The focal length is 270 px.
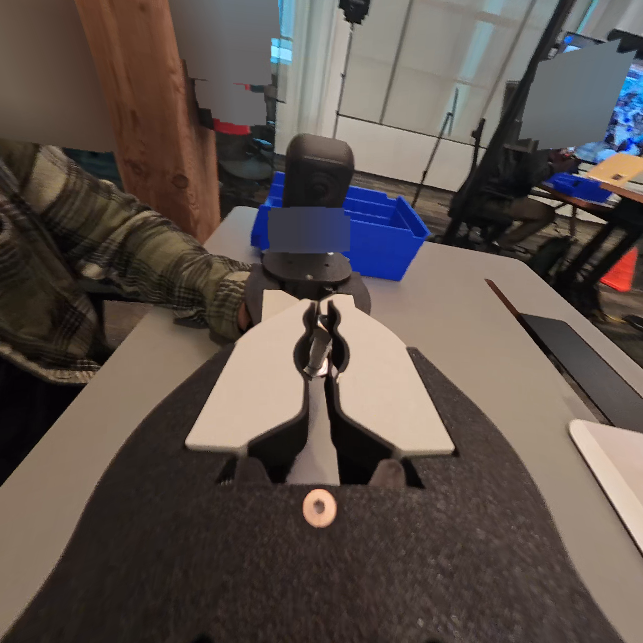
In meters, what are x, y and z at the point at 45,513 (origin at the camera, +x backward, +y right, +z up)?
(-0.184, -0.188, -0.131)

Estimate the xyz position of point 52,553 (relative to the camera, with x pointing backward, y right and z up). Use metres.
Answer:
(-0.171, -0.171, -0.147)

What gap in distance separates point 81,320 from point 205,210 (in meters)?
0.513

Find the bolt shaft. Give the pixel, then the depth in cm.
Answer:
(318, 346), 14.2 cm

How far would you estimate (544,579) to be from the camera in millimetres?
44

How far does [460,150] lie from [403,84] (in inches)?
52.95

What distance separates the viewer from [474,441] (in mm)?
65

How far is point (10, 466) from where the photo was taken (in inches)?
9.70

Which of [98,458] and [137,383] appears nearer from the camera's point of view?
[98,458]

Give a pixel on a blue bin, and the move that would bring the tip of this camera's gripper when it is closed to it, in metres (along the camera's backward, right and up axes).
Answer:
(379, 236), offset (-0.305, 0.096, 0.131)

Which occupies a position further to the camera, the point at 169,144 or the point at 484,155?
the point at 484,155

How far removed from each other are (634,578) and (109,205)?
62.3cm

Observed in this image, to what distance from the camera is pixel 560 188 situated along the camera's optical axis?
1933 millimetres

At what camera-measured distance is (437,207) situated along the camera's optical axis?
4.005 metres

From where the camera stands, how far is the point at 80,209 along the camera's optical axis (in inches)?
11.94

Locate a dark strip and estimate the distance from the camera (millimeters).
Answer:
[574, 355], 440 millimeters

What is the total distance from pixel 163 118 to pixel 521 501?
0.787 metres

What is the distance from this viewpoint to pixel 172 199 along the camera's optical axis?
2.204 feet

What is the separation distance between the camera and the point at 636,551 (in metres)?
0.233

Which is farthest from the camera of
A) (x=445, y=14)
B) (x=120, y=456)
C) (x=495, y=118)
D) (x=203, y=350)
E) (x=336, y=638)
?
(x=495, y=118)
